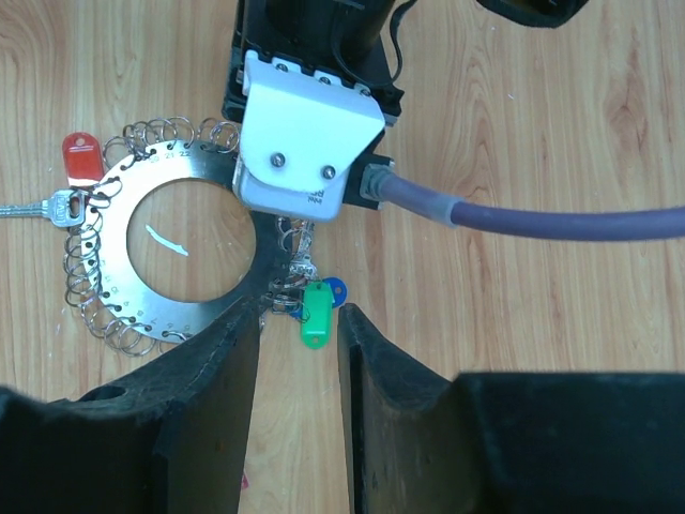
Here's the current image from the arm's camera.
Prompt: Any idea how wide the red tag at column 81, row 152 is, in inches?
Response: 0.9

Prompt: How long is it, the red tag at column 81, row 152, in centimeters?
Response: 3.7

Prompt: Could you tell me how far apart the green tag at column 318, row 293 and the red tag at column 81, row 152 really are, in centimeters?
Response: 18.6

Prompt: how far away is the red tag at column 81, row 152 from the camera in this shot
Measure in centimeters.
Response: 30.0

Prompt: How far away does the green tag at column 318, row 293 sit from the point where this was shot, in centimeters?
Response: 33.5

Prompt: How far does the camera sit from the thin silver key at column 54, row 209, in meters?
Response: 0.290

